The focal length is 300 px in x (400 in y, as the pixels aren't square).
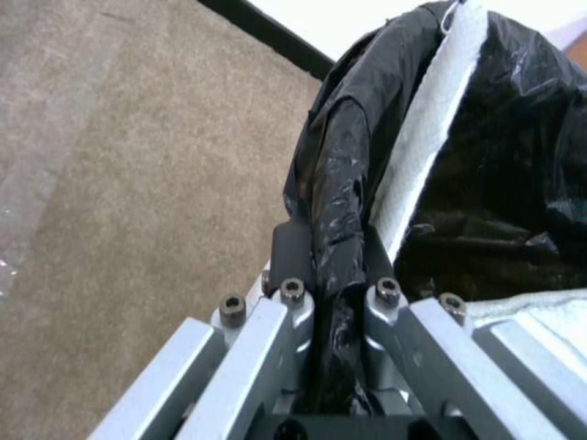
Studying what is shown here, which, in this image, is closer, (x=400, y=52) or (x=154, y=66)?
(x=400, y=52)

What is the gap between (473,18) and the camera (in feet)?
0.474

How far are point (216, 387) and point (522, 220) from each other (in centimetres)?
21.9

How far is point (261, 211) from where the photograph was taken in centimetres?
53.9

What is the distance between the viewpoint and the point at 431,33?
15.1 centimetres

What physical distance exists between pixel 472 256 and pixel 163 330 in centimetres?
36.2

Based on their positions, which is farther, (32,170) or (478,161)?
(32,170)

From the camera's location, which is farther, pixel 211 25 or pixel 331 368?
pixel 211 25

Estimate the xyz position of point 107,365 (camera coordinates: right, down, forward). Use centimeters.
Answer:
(-22.1, 13.0, 35.1)

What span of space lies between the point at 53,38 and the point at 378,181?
545 mm

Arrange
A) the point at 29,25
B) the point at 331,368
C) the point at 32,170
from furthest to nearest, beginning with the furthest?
the point at 29,25, the point at 32,170, the point at 331,368

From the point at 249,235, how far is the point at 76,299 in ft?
0.812

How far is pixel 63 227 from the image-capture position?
376 mm

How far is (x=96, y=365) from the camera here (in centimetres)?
34.6

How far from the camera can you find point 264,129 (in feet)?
2.010

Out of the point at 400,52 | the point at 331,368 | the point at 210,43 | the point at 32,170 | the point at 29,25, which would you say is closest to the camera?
the point at 331,368

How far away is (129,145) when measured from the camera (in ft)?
1.497

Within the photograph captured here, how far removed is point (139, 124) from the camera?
47.7 centimetres

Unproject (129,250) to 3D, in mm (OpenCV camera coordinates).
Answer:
(-225, 32, 405)

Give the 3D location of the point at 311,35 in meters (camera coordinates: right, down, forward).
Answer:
(0.041, -0.320, 0.689)

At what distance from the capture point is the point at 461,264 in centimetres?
20.8

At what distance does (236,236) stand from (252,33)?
1.282 ft

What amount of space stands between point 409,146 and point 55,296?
405 mm
